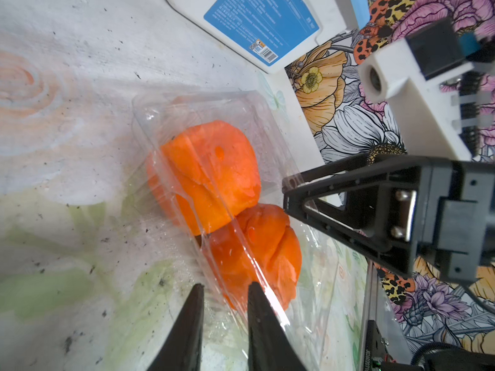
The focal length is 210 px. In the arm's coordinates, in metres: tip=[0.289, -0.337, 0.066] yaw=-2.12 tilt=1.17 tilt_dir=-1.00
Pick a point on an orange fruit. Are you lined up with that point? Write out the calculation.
Orange fruit: pixel (210, 156)
Spot straight below the gripper: (158, 298)
Gap right in the image ≈ -0.008 m (measured in the arm's xy plane; from this camera angle, the point appears right of the landing spot)
Gap up in the image ≈ 0.071 m
Image right, in the arm's axes = (cos(yaw), sin(yaw)) = (cos(-2.12), sin(-2.12)) = (-0.522, -0.853)
Image up, in the arm's axes = (-sin(yaw), cos(yaw)) = (0.853, -0.522)
Move = gap right · image right + gap up · image up = -0.008 · (-0.522, -0.853) + 0.071 · (0.853, -0.522) = (0.065, -0.030) m
New position = tip + move = (0.289, -0.337) + (0.065, -0.030) = (0.354, -0.367) m
Length of the move = √(0.065² + (-0.030)²) = 0.072 m
Lined up (within 0.02 m)? 0.072 ≥ 0.02, so no
